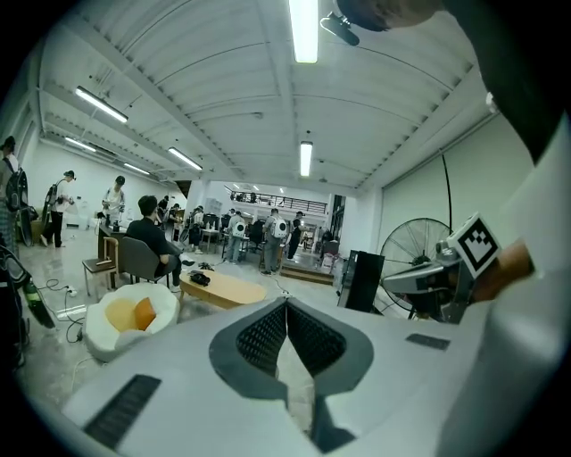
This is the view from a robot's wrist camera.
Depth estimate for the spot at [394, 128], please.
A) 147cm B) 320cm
A)
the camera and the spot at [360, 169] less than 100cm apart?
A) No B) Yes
A)
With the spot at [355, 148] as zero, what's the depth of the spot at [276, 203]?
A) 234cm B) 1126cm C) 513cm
A)
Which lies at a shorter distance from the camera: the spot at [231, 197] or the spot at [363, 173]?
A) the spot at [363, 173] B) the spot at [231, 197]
A)
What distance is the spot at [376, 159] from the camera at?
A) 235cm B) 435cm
A)
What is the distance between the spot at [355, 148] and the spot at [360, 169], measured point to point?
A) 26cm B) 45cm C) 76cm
C)
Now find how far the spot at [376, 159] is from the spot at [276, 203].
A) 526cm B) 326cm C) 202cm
B)
